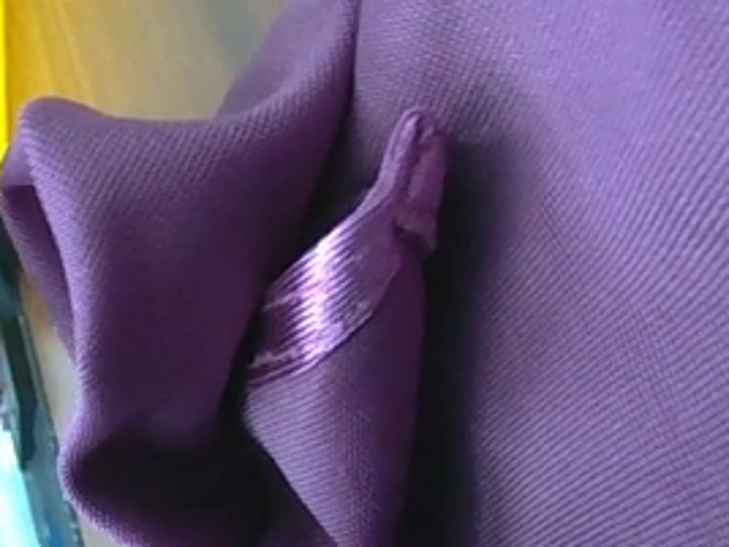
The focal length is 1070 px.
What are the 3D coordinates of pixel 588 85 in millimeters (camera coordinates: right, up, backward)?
(16, 13, -82)

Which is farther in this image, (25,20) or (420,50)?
(25,20)

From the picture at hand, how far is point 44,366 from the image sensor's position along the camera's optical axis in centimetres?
44.0

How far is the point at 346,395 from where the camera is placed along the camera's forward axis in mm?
94

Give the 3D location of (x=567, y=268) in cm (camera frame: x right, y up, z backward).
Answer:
(1.5, 0.0, -8.6)

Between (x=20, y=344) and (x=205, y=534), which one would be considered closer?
(x=205, y=534)

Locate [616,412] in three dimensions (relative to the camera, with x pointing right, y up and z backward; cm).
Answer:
(1.9, -1.1, -8.3)

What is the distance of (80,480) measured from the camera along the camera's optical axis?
10.0 centimetres

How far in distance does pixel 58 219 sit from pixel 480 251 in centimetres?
3.7

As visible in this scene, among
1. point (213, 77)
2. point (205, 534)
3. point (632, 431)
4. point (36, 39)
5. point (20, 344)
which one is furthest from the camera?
point (20, 344)

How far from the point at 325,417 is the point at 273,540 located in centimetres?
2.0

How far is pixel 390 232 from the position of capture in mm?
93

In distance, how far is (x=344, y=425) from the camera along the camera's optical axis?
0.309 feet

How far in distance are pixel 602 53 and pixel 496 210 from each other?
17 mm

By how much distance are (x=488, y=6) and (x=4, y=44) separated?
0.34m

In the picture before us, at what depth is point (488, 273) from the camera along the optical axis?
94 mm

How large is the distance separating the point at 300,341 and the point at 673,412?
1.31 inches

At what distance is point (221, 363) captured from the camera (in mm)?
100

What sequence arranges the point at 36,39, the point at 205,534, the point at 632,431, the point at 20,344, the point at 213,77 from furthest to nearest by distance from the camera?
the point at 20,344
the point at 36,39
the point at 213,77
the point at 205,534
the point at 632,431

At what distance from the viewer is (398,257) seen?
94 millimetres

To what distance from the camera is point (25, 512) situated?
0.56 meters

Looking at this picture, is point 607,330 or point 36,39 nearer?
point 607,330
